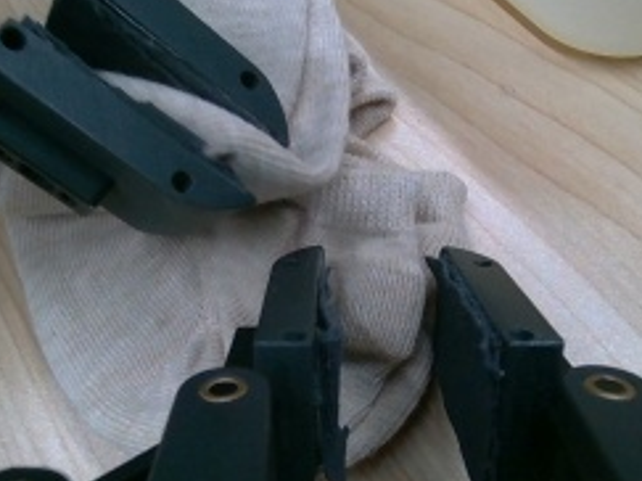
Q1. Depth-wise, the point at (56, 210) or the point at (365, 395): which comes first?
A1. the point at (365, 395)

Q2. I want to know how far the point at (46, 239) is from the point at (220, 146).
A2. 51 millimetres

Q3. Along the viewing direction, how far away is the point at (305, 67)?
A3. 102 millimetres

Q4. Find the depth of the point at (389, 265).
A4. 91 millimetres

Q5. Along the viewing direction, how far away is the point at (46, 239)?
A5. 117 millimetres

